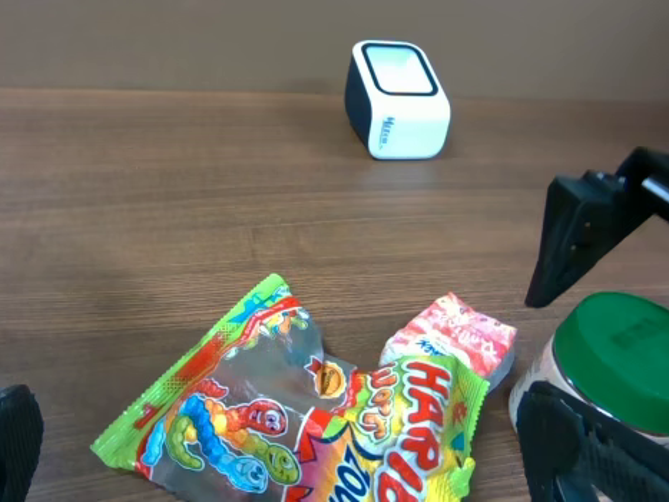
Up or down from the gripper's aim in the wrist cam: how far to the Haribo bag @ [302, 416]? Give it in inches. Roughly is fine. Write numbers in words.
three inches down

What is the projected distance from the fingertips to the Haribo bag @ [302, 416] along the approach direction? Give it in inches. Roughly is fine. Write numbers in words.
three inches

